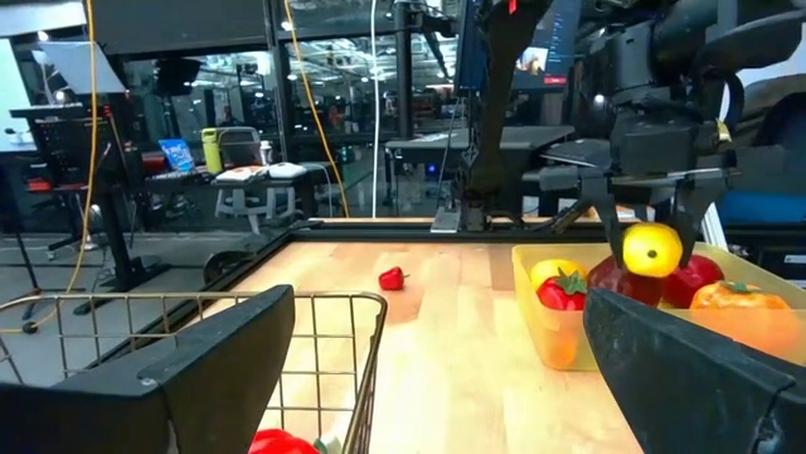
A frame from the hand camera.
> Under 6.6 inches from my fingertips to the yellow lemon-shaped toy seen at 652,245? Yes or no?
no
> is the tomato seen at 700,273 left of the jaws
Yes or no?
no
> Is the basket seen at 320,404 within a radius of 8 inches around the gripper fingertips? Yes or no?
no
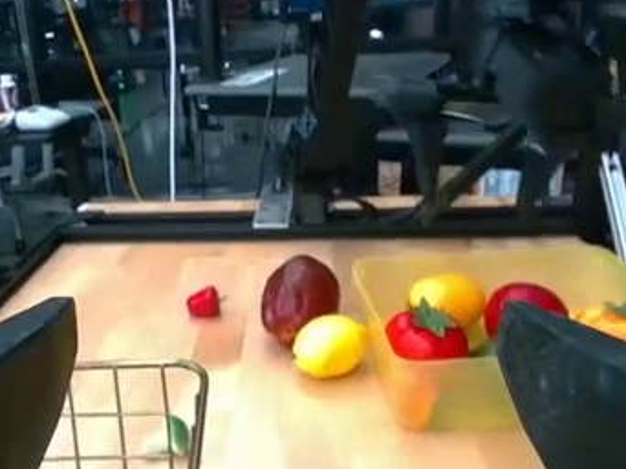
> Under 9 inches from my fingertips to the tomato seen at 427,339? Yes or no?
no
> is the lemon seen at 330,345 left of the jaws
Yes or no?
no
